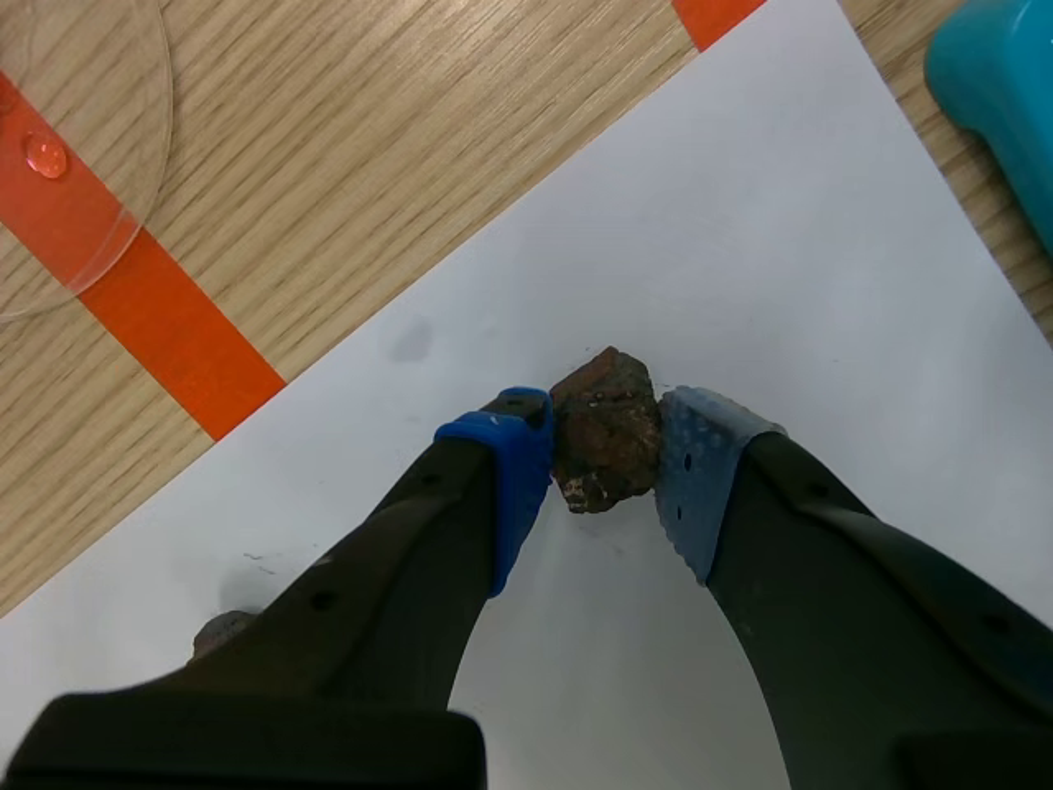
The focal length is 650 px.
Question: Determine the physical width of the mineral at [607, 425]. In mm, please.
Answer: 21 millimetres

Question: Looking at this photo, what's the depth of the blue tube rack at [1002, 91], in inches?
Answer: 3.9 inches

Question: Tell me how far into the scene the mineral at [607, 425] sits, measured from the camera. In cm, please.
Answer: 12.9 centimetres

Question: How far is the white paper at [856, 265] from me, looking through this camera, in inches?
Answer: 4.6 inches

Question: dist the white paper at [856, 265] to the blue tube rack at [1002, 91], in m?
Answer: 0.032 metres

